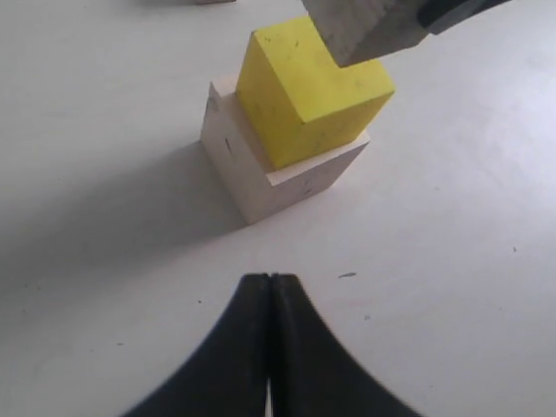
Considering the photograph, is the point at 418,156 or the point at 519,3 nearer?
the point at 418,156

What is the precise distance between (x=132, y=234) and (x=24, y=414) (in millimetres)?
122

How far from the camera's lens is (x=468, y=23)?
496 mm

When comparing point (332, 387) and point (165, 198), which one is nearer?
point (332, 387)

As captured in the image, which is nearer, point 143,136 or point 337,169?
point 337,169

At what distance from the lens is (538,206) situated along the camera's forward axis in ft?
1.419

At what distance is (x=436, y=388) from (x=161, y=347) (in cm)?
19.1

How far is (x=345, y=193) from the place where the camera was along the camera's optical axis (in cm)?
39.2

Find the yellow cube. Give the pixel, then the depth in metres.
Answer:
[306, 93], 0.249 metres

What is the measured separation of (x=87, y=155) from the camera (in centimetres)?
35.4

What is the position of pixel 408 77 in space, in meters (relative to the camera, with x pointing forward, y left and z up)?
(0.452, -0.121, 0.122)

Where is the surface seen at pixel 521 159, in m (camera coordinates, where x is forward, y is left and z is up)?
(0.448, -0.220, 0.045)

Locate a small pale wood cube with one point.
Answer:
[371, 5]

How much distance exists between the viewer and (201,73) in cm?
40.1

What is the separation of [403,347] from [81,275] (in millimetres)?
227

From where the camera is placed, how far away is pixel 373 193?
1.308 feet

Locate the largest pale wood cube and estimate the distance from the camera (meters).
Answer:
(263, 191), 0.307 meters

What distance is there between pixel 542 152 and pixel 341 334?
0.265 meters

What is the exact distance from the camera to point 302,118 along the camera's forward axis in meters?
0.243

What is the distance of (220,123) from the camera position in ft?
1.053
